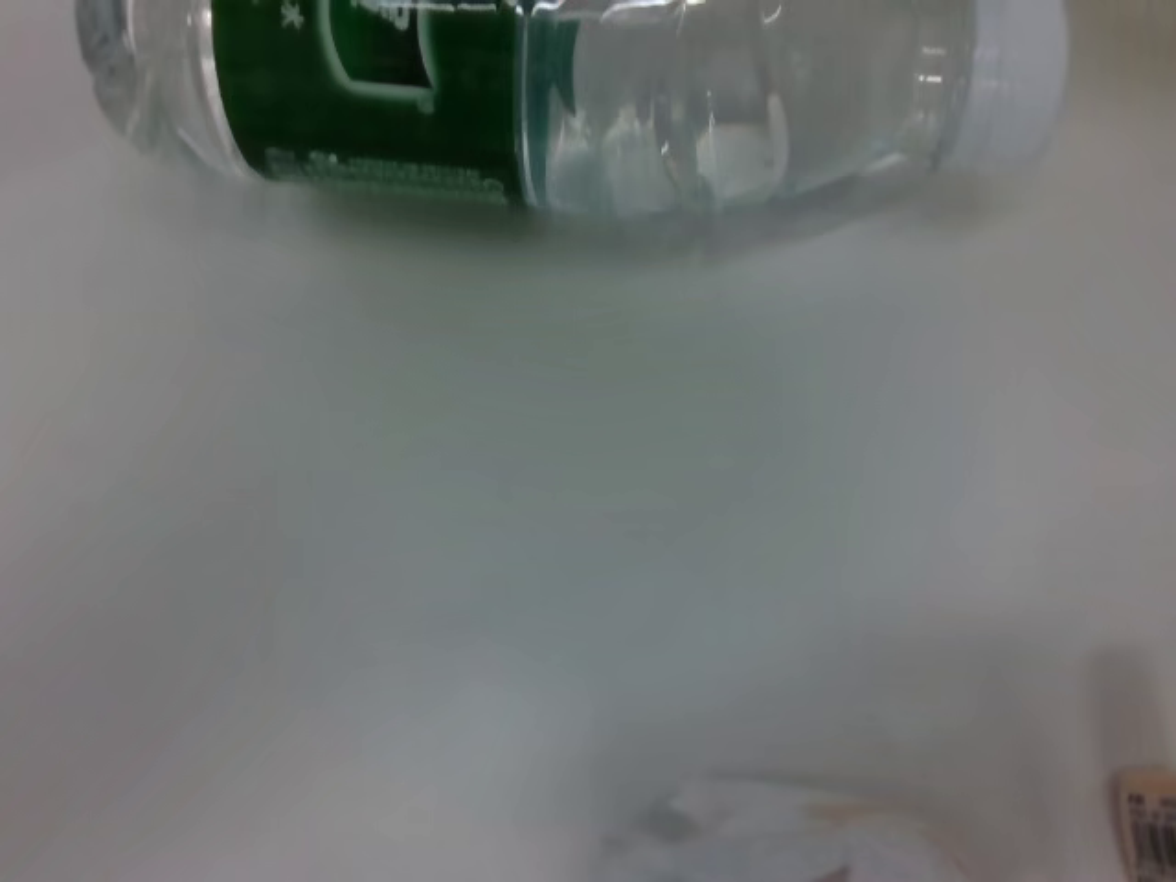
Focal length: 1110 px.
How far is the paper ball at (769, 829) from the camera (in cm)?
20.1
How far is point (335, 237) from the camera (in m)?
0.24
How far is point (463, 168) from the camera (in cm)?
20.2
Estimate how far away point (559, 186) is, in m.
0.21
